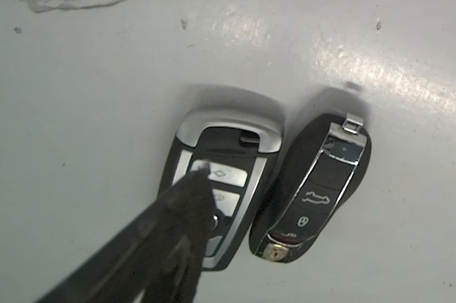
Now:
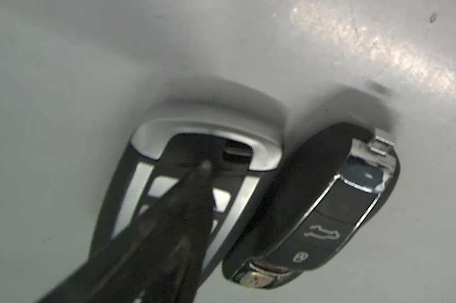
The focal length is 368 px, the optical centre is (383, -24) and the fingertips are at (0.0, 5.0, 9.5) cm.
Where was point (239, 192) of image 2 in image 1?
[253, 170]
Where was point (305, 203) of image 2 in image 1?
[301, 175]
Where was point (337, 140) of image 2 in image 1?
[320, 125]
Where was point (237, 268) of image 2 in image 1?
[260, 242]
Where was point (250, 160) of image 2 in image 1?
[259, 145]
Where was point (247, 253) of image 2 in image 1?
[265, 227]
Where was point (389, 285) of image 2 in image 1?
[393, 266]
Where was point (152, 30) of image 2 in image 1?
[186, 55]
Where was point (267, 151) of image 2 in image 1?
[271, 137]
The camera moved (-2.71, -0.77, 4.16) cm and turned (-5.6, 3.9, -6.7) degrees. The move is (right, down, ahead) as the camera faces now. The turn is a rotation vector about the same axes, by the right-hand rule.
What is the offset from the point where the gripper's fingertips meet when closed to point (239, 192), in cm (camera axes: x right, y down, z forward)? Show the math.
Match in image 1: (253, 170)
Lens distortion: small
Without the rotation = (253, 170) rotated by (5.6, -3.9, 6.7) degrees = (211, 114)
Disparity in y = 114 - 192 = -78 px
Pixels from centre = 114 - (-24) = 138 px
Depth = (focal length · move down - pixels from centre · move ahead) / disparity = (368 · (-0.77) - 138 · 4.16) / (-78) = (-283.36 - 574.08) / (-78) = -857.44 / (-78) = 11.0 cm
Right of the camera ≈ -4.3 cm
Down from the camera ≈ 6.1 cm
Offset = (right, down, depth) - fingertips = (-4.3, 6.1, 11.0) - (0.0, 5.0, 9.5) = (-4.3, 1.1, 1.5) cm
Between the fingers? maybe
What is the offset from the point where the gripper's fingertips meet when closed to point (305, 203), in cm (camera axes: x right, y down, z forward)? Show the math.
Match in image 1: (301, 175)
Lens distortion: small
Without the rotation = (301, 175) rotated by (5.6, -3.9, 6.7) degrees = (258, 122)
Disparity in y = 122 - 203 = -81 px
Pixels from centre = 122 - (-24) = 146 px
Depth = (focal length · move down - pixels from centre · move ahead) / disparity = (368 · (-0.77) - 146 · 4.16) / (-81) = (-283.36 - 607.36) / (-81) = -890.72 / (-81) = 11.0 cm
Right of the camera ≈ -2.4 cm
Down from the camera ≈ 6.4 cm
Offset = (right, down, depth) - fingertips = (-2.4, 6.4, 11.0) - (0.0, 5.0, 9.5) = (-2.4, 1.4, 1.5) cm
Between the fingers? no
